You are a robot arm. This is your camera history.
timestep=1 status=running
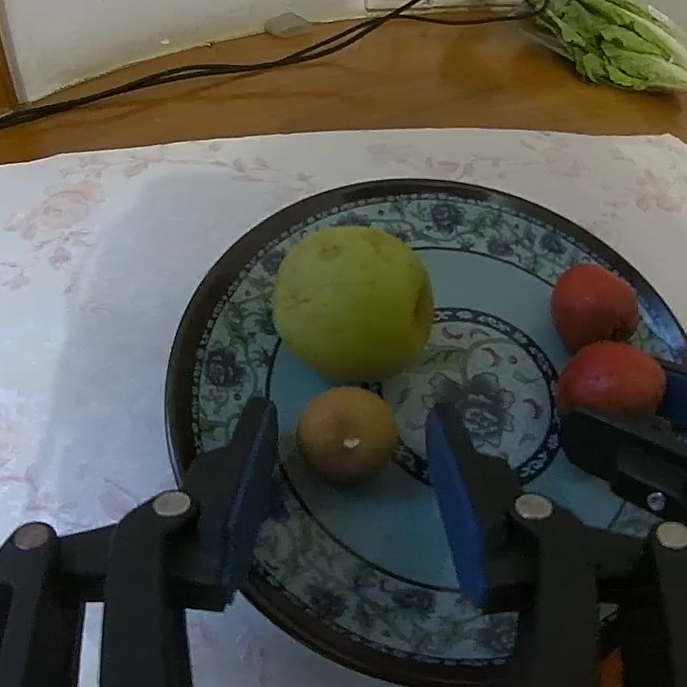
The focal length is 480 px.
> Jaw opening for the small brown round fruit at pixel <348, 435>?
roughly 2.4 cm
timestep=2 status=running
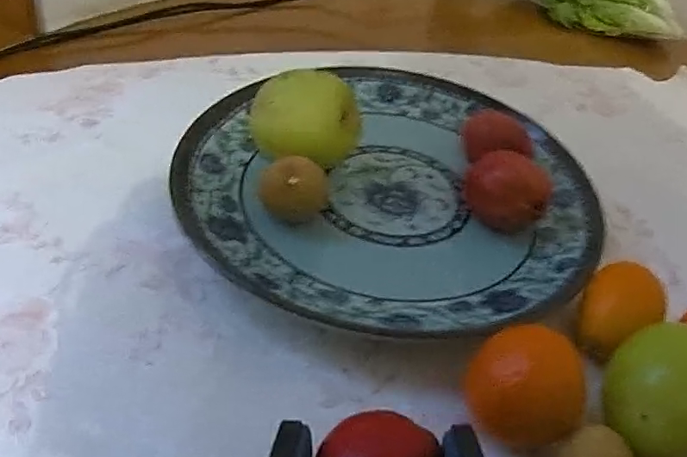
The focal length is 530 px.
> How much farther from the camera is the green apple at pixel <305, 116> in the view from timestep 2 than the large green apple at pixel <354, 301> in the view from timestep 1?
6.9 cm
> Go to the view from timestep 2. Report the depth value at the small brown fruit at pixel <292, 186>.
roughly 17.9 cm
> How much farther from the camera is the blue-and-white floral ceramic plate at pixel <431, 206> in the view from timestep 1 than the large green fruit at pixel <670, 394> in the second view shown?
6.4 cm
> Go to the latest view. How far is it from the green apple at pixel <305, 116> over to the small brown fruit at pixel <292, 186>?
roughly 3.0 cm
